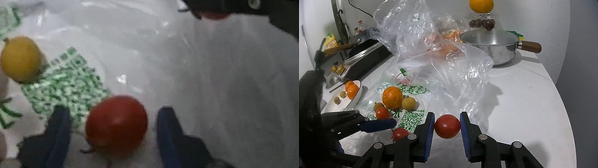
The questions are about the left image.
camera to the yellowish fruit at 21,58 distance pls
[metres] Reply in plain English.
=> Along the camera's viewing axis, the yellowish fruit at 21,58 is 0.144 m out.
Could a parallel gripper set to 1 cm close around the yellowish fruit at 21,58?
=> No.
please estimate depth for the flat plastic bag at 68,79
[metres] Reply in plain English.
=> The flat plastic bag at 68,79 lies at roughly 0.156 m from the camera.
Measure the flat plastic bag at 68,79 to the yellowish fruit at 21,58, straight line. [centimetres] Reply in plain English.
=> The segment joining the flat plastic bag at 68,79 and the yellowish fruit at 21,58 has a length of 3.0 cm.
